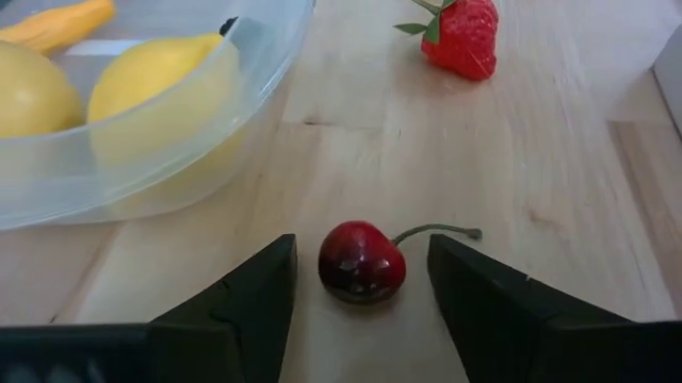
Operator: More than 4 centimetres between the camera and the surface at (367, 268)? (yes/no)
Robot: yes
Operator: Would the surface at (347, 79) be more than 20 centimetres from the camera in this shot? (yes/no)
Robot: no
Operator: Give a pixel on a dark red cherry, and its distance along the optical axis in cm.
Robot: (362, 261), 9.5 centimetres
